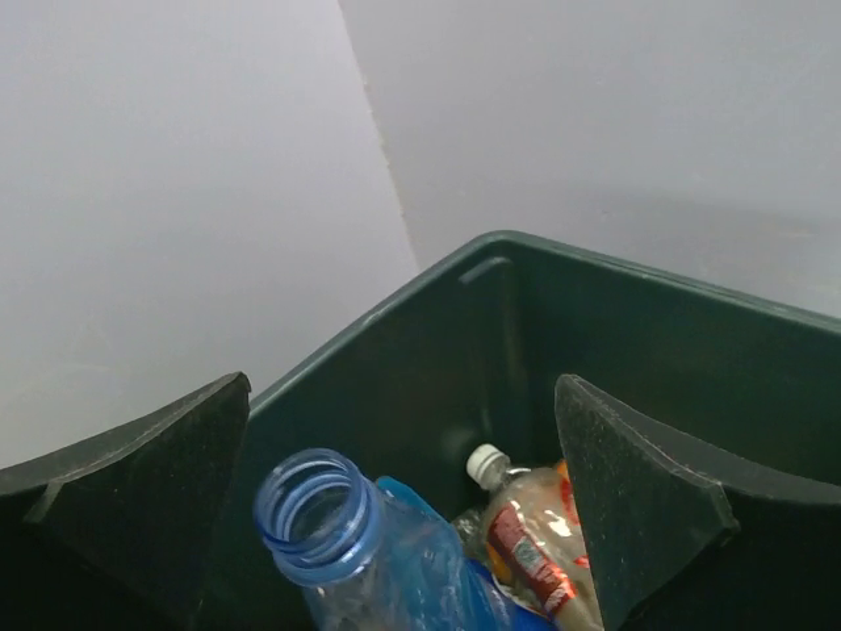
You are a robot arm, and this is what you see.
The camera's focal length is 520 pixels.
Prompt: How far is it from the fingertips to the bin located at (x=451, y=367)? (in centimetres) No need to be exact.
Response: About 21 cm.

